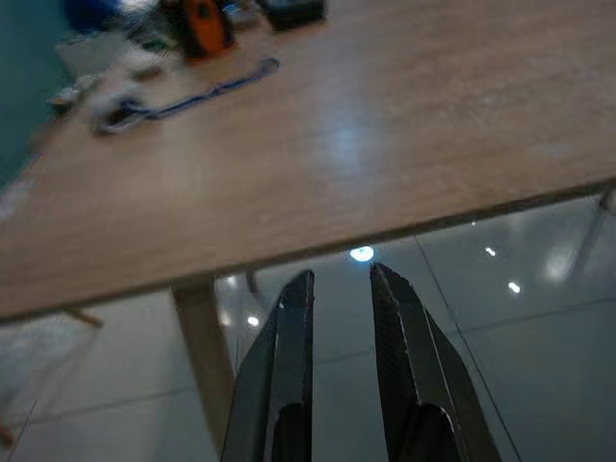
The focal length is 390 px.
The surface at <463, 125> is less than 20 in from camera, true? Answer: yes
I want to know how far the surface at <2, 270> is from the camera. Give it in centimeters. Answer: 27.9 cm
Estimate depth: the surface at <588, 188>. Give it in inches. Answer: 8.7 in
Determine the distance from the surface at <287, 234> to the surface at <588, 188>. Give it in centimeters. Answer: 17.5 cm
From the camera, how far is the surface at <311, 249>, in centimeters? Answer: 23.1 cm
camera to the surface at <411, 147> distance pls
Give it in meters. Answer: 0.283 m
